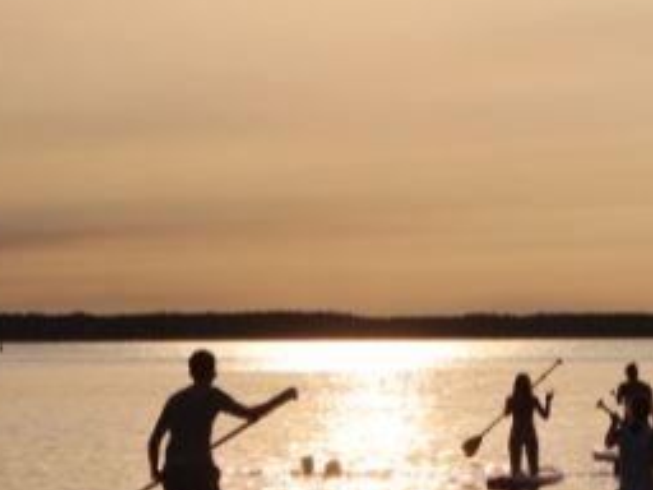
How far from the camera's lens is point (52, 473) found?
56.1 meters

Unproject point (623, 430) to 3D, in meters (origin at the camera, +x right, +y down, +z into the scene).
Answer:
(3.80, 2.37, 27.68)

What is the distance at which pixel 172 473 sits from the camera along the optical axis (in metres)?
23.3

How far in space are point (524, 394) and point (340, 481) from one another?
8.25 metres

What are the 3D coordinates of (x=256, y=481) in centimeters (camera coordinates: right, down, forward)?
(-163, 554, 5155)

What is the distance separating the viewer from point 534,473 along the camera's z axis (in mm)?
45308

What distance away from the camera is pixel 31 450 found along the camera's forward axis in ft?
224

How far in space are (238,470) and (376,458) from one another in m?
6.70

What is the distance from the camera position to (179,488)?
23.2 m

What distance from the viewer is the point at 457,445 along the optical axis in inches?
2792

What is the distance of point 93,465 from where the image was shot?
59.9 m

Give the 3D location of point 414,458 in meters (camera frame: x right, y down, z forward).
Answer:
(2.49, 6.04, 61.76)

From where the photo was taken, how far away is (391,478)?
51521 mm

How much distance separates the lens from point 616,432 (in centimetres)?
2857
